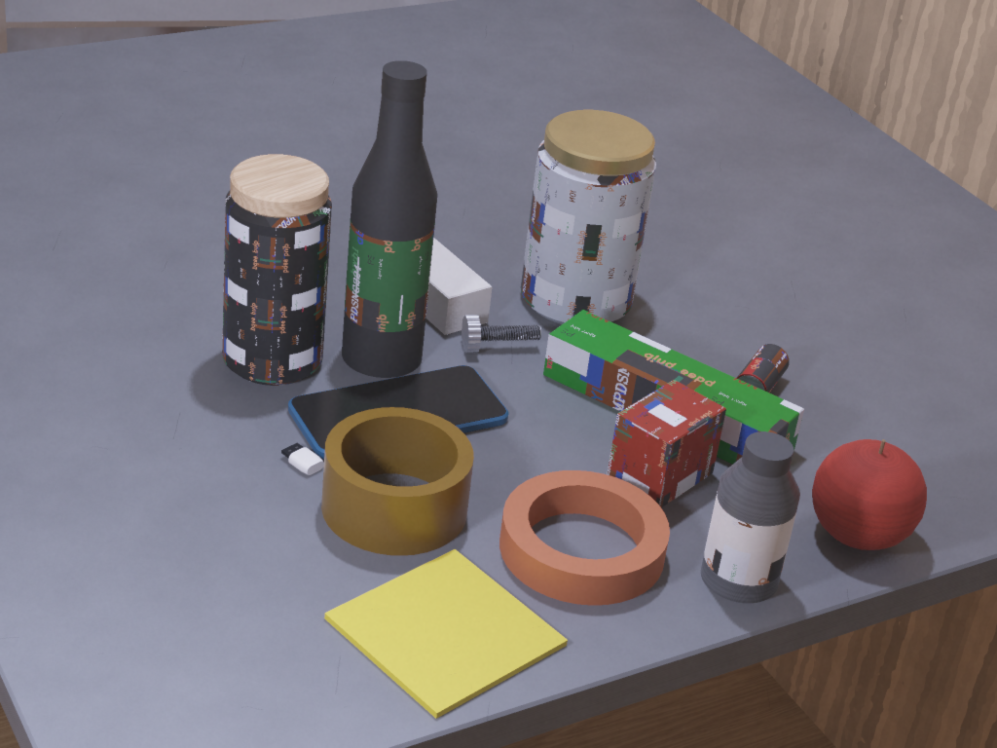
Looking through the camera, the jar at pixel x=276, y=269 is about one hundred twenty-five centimetres away.
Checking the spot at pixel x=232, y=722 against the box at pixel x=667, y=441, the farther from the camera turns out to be the box at pixel x=667, y=441.
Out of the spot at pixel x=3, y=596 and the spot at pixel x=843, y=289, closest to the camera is the spot at pixel x=3, y=596.
